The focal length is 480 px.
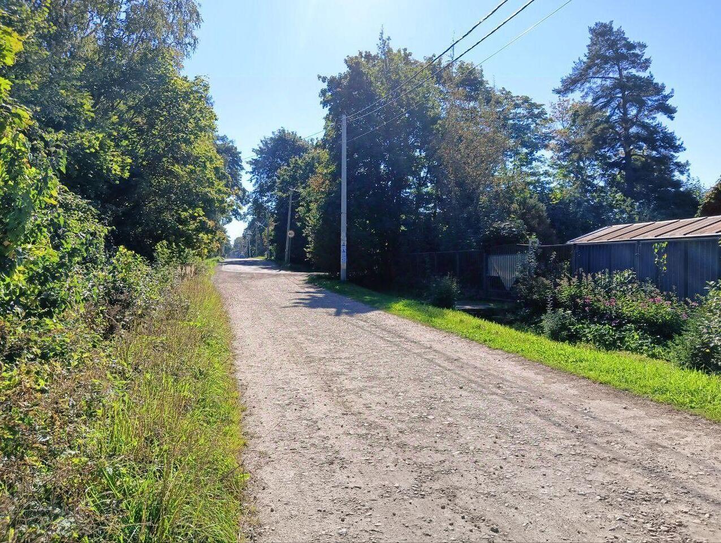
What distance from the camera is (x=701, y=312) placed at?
838cm

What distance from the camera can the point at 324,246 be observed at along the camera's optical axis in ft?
85.1

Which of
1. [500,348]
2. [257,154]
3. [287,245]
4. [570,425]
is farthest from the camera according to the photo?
[257,154]

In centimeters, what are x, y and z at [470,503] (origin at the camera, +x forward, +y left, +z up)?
(353, -80, -169)

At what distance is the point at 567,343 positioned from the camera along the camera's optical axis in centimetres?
971

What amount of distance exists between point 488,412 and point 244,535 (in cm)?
316

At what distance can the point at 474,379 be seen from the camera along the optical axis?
682 cm

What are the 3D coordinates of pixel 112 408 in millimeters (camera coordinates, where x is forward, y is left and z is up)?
(4055, 2078, -1143)

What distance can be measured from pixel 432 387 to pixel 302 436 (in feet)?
7.26

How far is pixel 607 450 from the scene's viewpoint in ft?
14.5

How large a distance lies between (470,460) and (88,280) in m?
5.42

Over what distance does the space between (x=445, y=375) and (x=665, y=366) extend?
3.42 meters

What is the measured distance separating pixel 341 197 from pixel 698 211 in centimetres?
1464

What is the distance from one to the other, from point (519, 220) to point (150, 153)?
14902mm

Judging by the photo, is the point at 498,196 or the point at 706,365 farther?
the point at 498,196

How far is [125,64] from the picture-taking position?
51.1 ft

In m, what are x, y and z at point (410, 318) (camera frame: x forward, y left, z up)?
(12.20, -1.27, -1.18)

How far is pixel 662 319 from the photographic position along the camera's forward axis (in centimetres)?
1005

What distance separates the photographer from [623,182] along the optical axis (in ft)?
113

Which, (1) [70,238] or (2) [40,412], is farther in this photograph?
(1) [70,238]

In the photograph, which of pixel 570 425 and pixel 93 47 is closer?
pixel 570 425

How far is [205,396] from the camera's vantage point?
17.8 ft

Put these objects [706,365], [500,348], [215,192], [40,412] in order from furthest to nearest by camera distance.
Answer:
[215,192] > [500,348] > [706,365] > [40,412]
